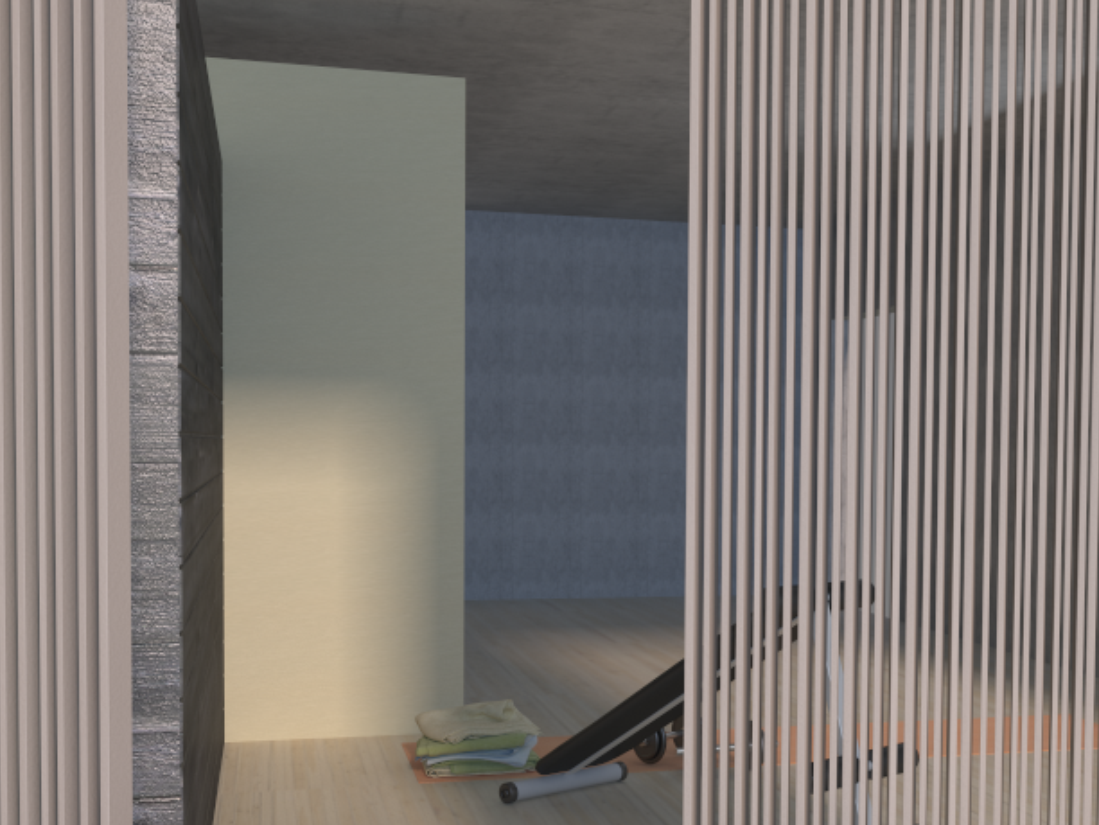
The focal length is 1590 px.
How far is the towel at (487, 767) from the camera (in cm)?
555.1
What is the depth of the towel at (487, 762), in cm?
554.8
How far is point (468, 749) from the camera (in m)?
5.485
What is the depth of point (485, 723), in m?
5.466
